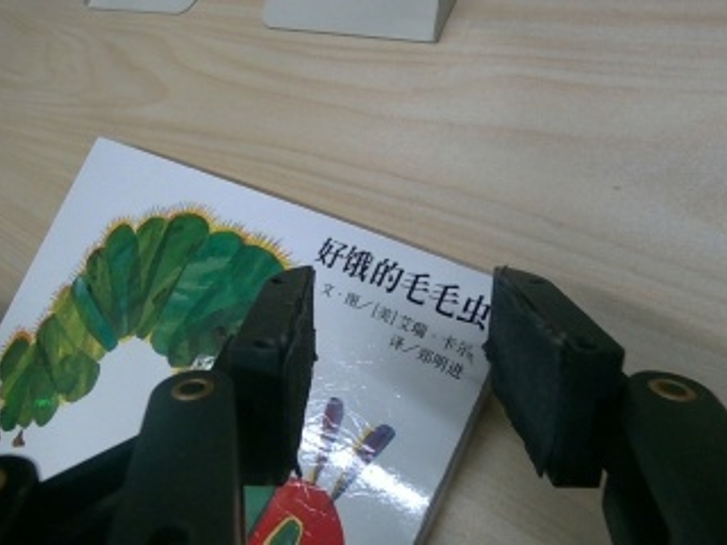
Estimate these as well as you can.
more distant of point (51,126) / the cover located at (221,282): point (51,126)
